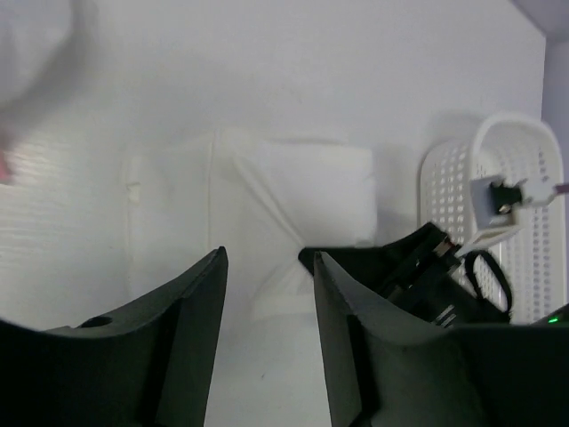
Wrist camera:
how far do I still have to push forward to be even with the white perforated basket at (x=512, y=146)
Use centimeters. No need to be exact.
roughly 28 cm
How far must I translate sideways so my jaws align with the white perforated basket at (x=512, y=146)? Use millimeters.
304 mm to the right
